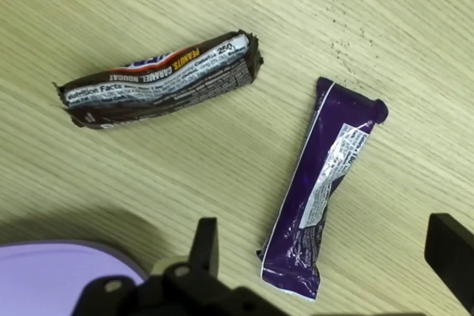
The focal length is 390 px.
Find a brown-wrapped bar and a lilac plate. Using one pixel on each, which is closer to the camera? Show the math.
Brown-wrapped bar: at (161, 80), depth ≈ 23.5 cm
Lilac plate: at (12, 304), depth ≈ 29.8 cm
Comparison: 23.5 < 29.8
Answer: brown-wrapped bar
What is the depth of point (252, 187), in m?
0.27
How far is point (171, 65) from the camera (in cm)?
23.5
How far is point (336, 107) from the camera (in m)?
0.24
